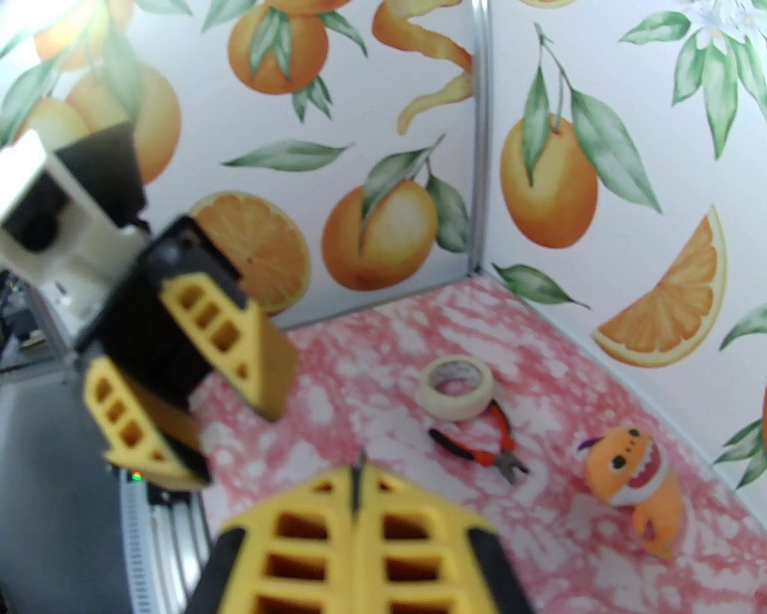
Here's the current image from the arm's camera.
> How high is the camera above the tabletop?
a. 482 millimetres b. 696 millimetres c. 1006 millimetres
a
